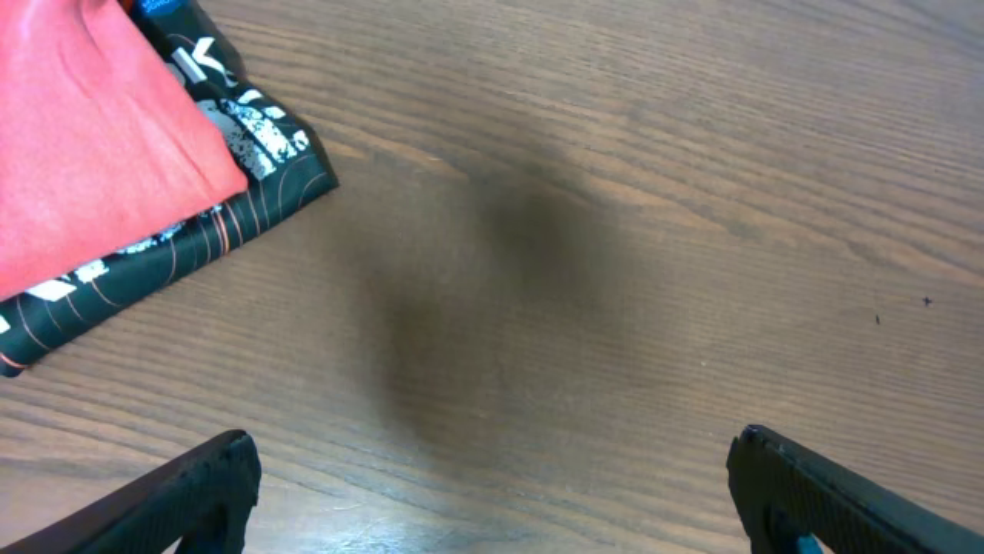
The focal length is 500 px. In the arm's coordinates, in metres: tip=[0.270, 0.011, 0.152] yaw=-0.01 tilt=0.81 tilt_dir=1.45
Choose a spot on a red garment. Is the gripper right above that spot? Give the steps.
Red garment: at (117, 163)
Going straight down, the gripper lands at: (453, 457)
Offset right in the image ≈ -0.148 m
Offset up in the image ≈ 0.113 m
Image right, in the arm's axes = (cos(yaw), sin(yaw)) = (cos(-0.01), sin(-0.01)) = (1.000, -0.010)
Image up, in the arm's axes = (-sin(yaw), cos(yaw)) = (0.010, 1.000)
Move = offset right × image right + offset up × image up = -0.148 × (1.000, -0.010) + 0.113 × (0.010, 1.000) = (-0.147, 0.114) m
Goal = tip + move = (0.270, 0.011) + (-0.147, 0.114) = (0.123, 0.125) m
Distance to move = √((-0.147)² + 0.114²) = 0.186 m
Lined up (within 0.02 m)? 0.186 ≥ 0.02, so no
